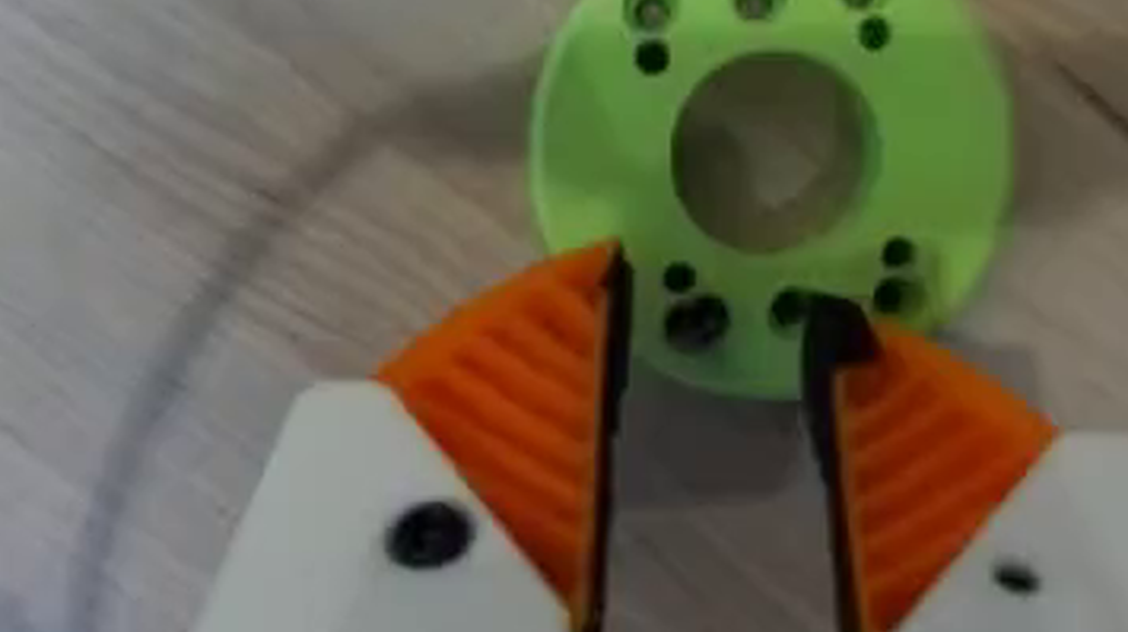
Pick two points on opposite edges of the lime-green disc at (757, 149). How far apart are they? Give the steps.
Physical span: about 8.6 cm
Edge pixels: (558, 249), (984, 36)
Span in the image = sqrt((984 - 558)^2 + (249 - 36)^2) = 476 px
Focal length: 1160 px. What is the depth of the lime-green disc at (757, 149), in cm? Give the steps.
Depth = focal length * physical span / span in the image = 1160 * 8.6 / 476 = 21.0 cm
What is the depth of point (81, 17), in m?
0.216
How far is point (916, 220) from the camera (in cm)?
21.7
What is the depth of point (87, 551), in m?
0.224
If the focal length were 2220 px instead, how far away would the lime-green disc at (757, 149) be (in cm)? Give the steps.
Depth = focal length * physical span / span in the image = 2220 * 8.6 / 476 = 40.1 cm
